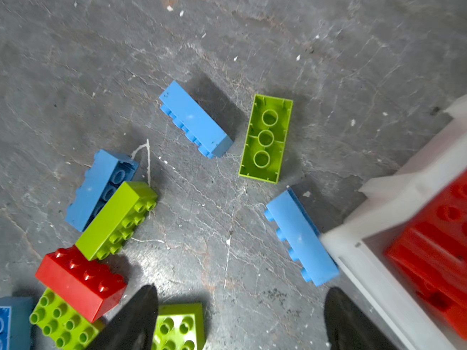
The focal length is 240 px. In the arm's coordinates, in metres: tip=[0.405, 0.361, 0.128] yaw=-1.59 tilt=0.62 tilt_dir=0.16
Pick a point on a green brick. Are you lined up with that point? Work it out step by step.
Green brick: at (125, 211)
Going straight down, the gripper lands at: (256, 243)
Gap right in the image ≈ -0.103 m
Gap up in the image ≈ 0.027 m
Image right, in the arm's axes = (cos(yaw), sin(yaw)) = (cos(-1.59), sin(-1.59)) = (-0.019, -1.000)
Image up, in the arm's axes = (-sin(yaw), cos(yaw)) = (1.000, -0.019)
Move = gap right × image right + gap up × image up = -0.103 × (-0.019, -1.000) + 0.027 × (1.000, -0.019) = (0.029, 0.102) m
Target = tip + move = (0.405, 0.361) + (0.029, 0.102) = (0.434, 0.463) m
Length of the move = √(0.029² + 0.102²) = 0.106 m
Lined up (within 0.02 m)? 0.106 ≥ 0.02, so no
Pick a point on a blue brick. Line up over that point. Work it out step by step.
Blue brick: at (113, 170)
Going straight down, the gripper lands at: (256, 243)
Gap right in the image ≈ -0.120 m
Gap up in the image ≈ 0.059 m
Image right, in the arm's axes = (cos(yaw), sin(yaw)) = (cos(-1.59), sin(-1.59)) = (-0.019, -1.000)
Image up, in the arm's axes = (-sin(yaw), cos(yaw)) = (1.000, -0.019)
Move = gap right × image right + gap up × image up = -0.120 × (-0.019, -1.000) + 0.059 × (1.000, -0.019) = (0.061, 0.119) m
Target = tip + move = (0.405, 0.361) + (0.061, 0.119) = (0.466, 0.480) m
Length of the move = √(0.061² + 0.119²) = 0.134 m
Lined up to begin with (within 0.02 m)? 0.134 ≥ 0.02, so no
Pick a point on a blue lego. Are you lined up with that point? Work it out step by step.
Blue lego: at (181, 108)
Going straight down, the gripper lands at: (256, 243)
Gap right in the image ≈ -0.057 m
Gap up in the image ≈ 0.104 m
Image right, in the arm's axes = (cos(yaw), sin(yaw)) = (cos(-1.59), sin(-1.59)) = (-0.019, -1.000)
Image up, in the arm's axes = (-sin(yaw), cos(yaw)) = (1.000, -0.019)
Move = gap right × image right + gap up × image up = -0.057 × (-0.019, -1.000) + 0.104 × (1.000, -0.019) = (0.105, 0.055) m
Target = tip + move = (0.405, 0.361) + (0.105, 0.055) = (0.510, 0.416) m
Length of the move = √(0.105² + 0.055²) = 0.119 m
Lined up (within 0.02 m)? 0.119 ≥ 0.02, so no
